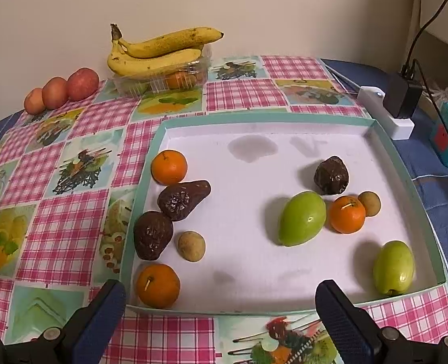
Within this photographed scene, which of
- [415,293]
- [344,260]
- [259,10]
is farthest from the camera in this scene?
[259,10]

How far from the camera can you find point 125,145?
1.094 feet

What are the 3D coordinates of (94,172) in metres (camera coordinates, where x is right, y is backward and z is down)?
(-0.176, -0.307, -0.018)

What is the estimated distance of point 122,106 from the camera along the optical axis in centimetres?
41.0

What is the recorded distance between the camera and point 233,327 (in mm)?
172

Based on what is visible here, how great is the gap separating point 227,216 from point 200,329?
0.11 metres

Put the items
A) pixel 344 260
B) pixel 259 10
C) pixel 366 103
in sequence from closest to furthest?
pixel 344 260
pixel 366 103
pixel 259 10

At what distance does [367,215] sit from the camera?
0.22m

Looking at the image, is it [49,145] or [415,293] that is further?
[49,145]

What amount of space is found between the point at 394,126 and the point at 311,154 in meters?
0.16

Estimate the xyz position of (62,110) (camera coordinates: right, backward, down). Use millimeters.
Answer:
(-368, -463, -178)

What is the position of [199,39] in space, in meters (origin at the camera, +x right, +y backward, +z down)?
(-0.042, -0.397, -0.262)

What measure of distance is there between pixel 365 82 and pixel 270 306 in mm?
491

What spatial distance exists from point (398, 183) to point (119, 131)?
0.39 meters

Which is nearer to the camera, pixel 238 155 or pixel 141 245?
pixel 141 245

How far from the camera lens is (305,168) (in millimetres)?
272

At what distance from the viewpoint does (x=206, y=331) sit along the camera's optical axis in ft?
0.56

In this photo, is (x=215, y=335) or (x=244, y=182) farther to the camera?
(x=244, y=182)

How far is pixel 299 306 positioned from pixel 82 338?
6.67 inches

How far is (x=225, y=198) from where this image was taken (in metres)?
0.25

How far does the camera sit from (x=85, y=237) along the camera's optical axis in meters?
0.24

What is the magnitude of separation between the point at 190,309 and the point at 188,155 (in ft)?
0.59

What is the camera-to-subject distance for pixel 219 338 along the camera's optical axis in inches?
6.53
